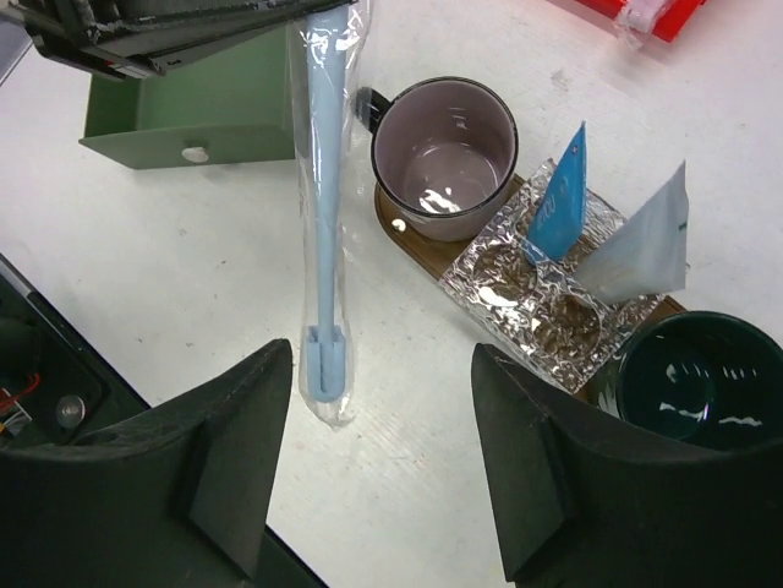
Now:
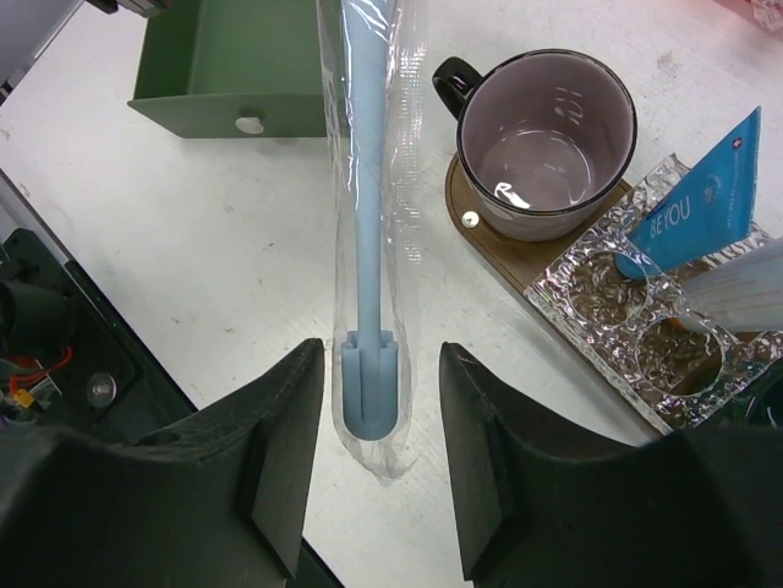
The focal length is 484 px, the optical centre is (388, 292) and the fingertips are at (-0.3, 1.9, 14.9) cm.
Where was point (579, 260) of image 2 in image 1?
[480, 253]
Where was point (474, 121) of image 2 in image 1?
[386, 143]
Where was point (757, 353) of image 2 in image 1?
[626, 318]
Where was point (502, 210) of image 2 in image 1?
[415, 216]
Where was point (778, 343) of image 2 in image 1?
[642, 308]
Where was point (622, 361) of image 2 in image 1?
[521, 336]
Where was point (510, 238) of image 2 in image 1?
[433, 239]
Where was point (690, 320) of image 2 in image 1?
[576, 296]
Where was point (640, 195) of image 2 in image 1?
[525, 194]
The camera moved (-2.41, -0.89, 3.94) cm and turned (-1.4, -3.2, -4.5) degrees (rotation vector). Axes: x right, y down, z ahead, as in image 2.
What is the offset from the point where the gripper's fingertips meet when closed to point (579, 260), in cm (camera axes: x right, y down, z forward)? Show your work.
Same point in image 1: (480, 253)
Lens distortion: small
Corrected for the turn = (480, 253) rotated by (1.4, 3.2, 4.5) degrees = (512, 249)
Shift in x = 512 − 579 = -67 px
Pixels from centre = 512 − 388 = 124 px
Depth = (focal length × move right − pixels from centre × move ahead) / shift = (484 × (-2.41) − 124 × 3.94) / (-67) = (-1166.44 − 488.56) / (-67) = -1655 / (-67) = 24.7 cm
Right of the camera = (x − centre x) × depth / focal length = (579 − 388) × 24.7 / 484 = 9.7 cm
Down from the camera = (y − centre y) × depth / focal length = (260 − 292) × 24.7 / 484 = -1.6 cm
From the fingertips = (right, down, depth) − fingertips = (9.7, -1.6, 24.7) − (-0.3, 1.9, 14.9) = (10.0, -3.5, 9.8) cm
Would closing now pinch that exact spot? no
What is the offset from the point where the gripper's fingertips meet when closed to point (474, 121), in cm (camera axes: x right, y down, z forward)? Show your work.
Same point in image 1: (386, 143)
Lens distortion: small
Corrected for the turn = (386, 143) rotated by (1.4, 3.2, 4.5) degrees = (425, 131)
Shift in x = 425 − 474 = -49 px
Pixels from centre = 425 − 388 = 37 px
Depth = (focal length × move right − pixels from centre × move ahead) / shift = (484 × (-2.41) − 37 × 3.94) / (-49) = (-1166.44 − 145.78) / (-49) = -1312.22 / (-49) = 26.8 cm
Right of the camera = (x − centre x) × depth / focal length = (474 − 388) × 26.8 / 484 = 4.8 cm
Down from the camera = (y − centre y) × depth / focal length = (121 − 292) × 26.8 / 484 = -9.5 cm
From the fingertips = (right, down, depth) − fingertips = (4.8, -9.5, 26.8) − (-0.3, 1.9, 14.9) = (5.1, -11.4, 11.9) cm
Would closing now pinch that exact spot? no
